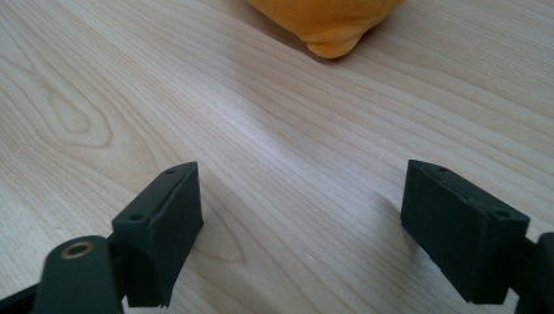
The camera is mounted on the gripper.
depth check: point (136, 208) beyond the plush seen at (327, 20)? -> No
What distance is point (226, 121) from the camera at (mm)? -> 127mm
Which is closer: point (235, 156), point (37, 56)? -> Point (235, 156)
